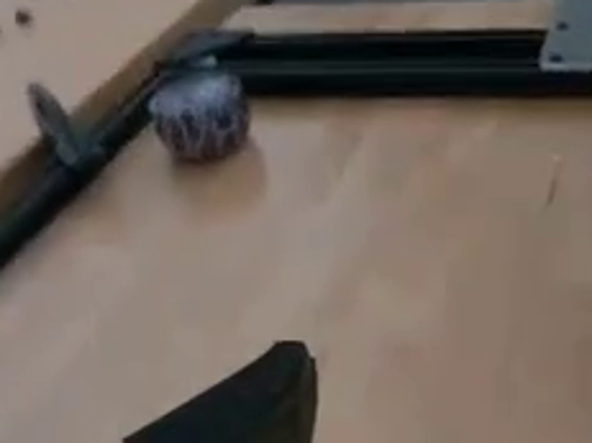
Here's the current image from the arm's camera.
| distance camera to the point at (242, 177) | 54 centimeters |
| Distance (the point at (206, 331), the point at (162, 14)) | 48 centimeters |
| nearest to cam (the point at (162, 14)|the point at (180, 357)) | the point at (180, 357) |
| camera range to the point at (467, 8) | 71 centimeters |
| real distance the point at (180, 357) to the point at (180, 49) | 34 centimeters |
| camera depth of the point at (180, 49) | 68 centimeters |
